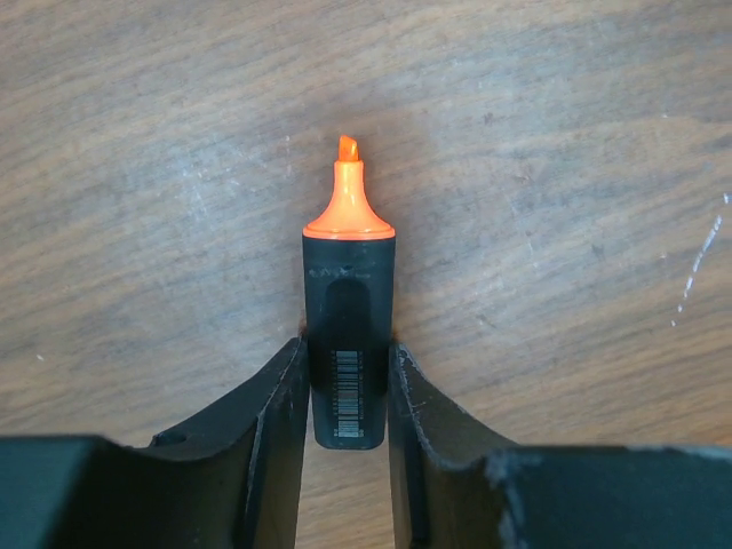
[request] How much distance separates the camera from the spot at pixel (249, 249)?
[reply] about 142 millimeters
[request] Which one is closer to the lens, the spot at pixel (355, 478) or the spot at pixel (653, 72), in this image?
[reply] the spot at pixel (653, 72)
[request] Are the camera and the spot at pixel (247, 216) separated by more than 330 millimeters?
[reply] nope
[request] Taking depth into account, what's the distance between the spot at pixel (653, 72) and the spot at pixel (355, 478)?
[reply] about 164 millimeters
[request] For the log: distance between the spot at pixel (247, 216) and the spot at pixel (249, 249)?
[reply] about 11 millimeters
